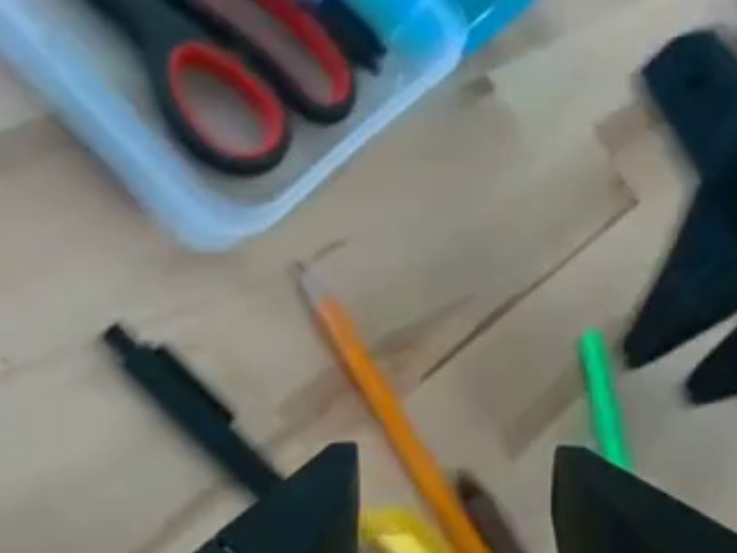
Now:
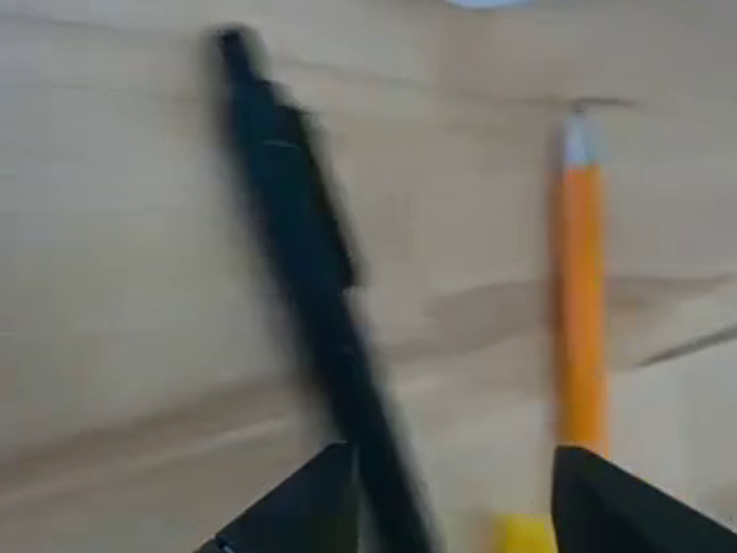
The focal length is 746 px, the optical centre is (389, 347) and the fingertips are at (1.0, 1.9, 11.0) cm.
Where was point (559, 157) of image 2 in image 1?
[306, 297]
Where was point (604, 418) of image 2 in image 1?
[411, 425]
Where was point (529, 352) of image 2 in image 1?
[348, 406]
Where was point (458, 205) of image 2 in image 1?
[267, 349]
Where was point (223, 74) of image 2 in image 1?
[117, 351]
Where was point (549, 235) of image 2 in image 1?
[324, 339]
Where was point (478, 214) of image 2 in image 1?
[281, 348]
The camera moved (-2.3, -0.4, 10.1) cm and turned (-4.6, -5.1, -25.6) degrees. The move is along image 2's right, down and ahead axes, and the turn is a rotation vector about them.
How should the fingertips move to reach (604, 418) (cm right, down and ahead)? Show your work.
Same point in image 1: (411, 425)
Lens distortion: small
Without the rotation = (411, 425) rotated by (4.6, 5.1, 25.6) degrees = (453, 383)
Disparity in x = 453 - 604 = -151 px
Pixels from centre = 453 - 389 = 64 px
Depth = (focal length × move right - pixels from centre × move ahead) / disparity = (746 × (-2.3) - 64 × 10.1) / (-151) = (-1715.8 - 646.4) / (-151) = -2362.2 / (-151) = 15.6 cm
Right of the camera = (x - centre x) × depth / focal length = (604 - 389) × 15.6 / 746 = 4.5 cm
Down from the camera = (y - centre y) × depth / focal length = (418 - 347) × 15.6 / 746 = 1.5 cm
From the fingertips = (right, down, depth) - fingertips = (4.5, 1.5, 15.6) - (1.0, 1.9, 11.0) = (3.5, -0.4, 4.6) cm
Between the fingers? no
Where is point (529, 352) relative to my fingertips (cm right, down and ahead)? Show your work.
Same point in image 1: (348, 406)
Lens distortion: small
Without the rotation = (348, 406) rotated by (4.6, 5.1, 25.6) degrees = (404, 339)
Disparity in x = 404 - 529 = -125 px
Pixels from centre = 404 - 389 = 15 px
Depth = (focal length × move right - pixels from centre × move ahead) / disparity = (746 × (-2.3) - 15 × 10.1) / (-125) = (-1715.8 - 151.5) / (-125) = -1867.3 / (-125) = 14.9 cm
Right of the camera = (x - centre x) × depth / focal length = (529 - 389) × 14.9 / 746 = 2.8 cm
Down from the camera = (y - centre y) × depth / focal length = (352 - 347) × 14.9 / 746 = 0.1 cm
From the fingertips = (right, down, depth) - fingertips = (2.8, 0.1, 14.9) - (1.0, 1.9, 11.0) = (1.8, -1.8, 3.9) cm
Between the fingers? no
